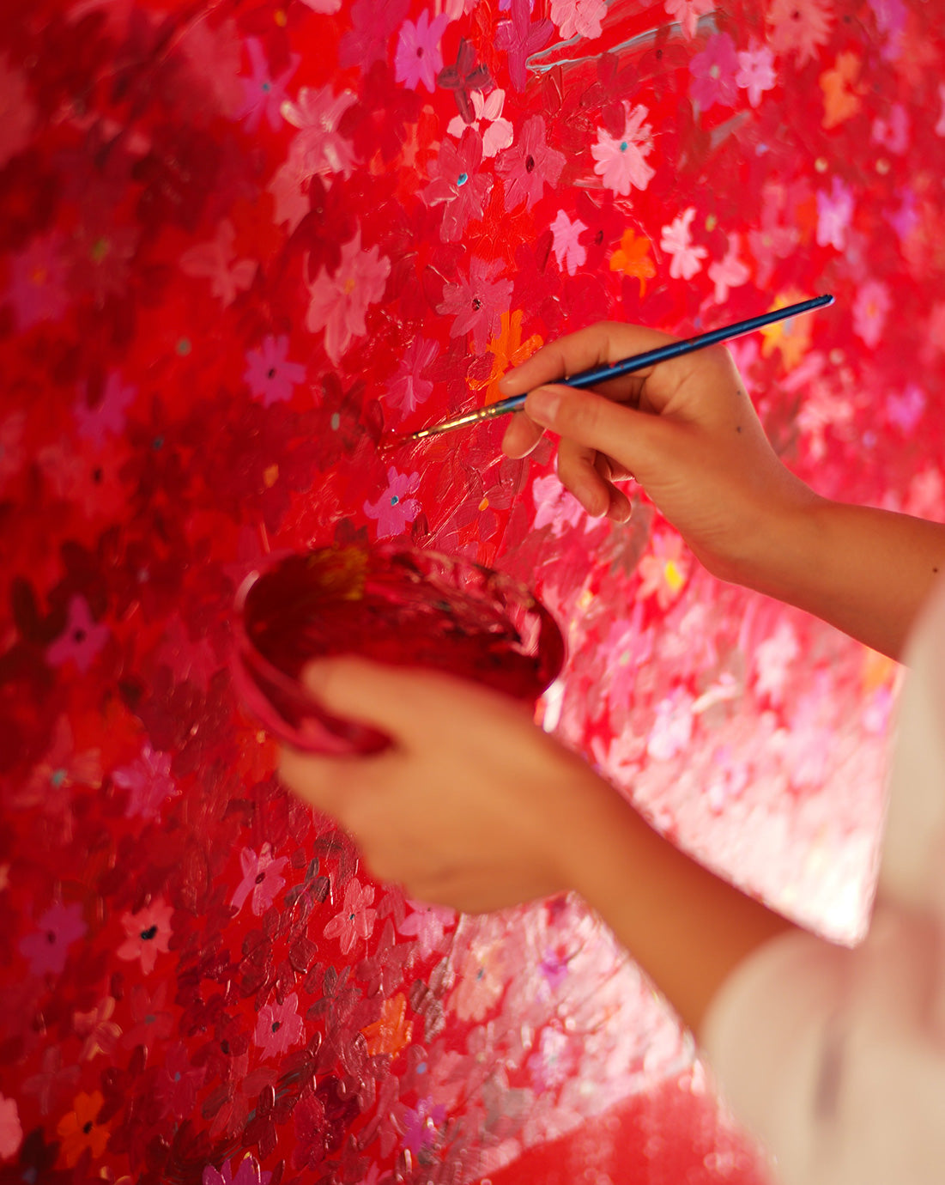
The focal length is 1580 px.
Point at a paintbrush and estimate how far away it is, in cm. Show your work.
Location: (620, 370)
Edges: (381, 445), (832, 299)
Size in pixels = √((832 − 381)² + (445 − 299)²) = 474 px
Physical size ≈ 18.5 cm
Depth = focal length × physical size ÷ size in pixels = 1580 × 18.5 ÷ 474 = 61.7 cm
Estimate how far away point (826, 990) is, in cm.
45.1
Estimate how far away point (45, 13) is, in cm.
50.7
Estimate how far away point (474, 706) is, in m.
0.469
